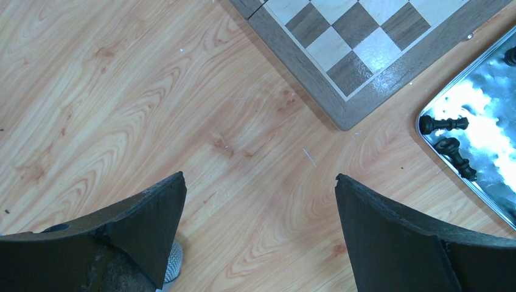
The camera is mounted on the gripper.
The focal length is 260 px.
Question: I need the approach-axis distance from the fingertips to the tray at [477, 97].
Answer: Estimated 0.110 metres.

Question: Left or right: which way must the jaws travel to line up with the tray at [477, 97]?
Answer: I'd say right.

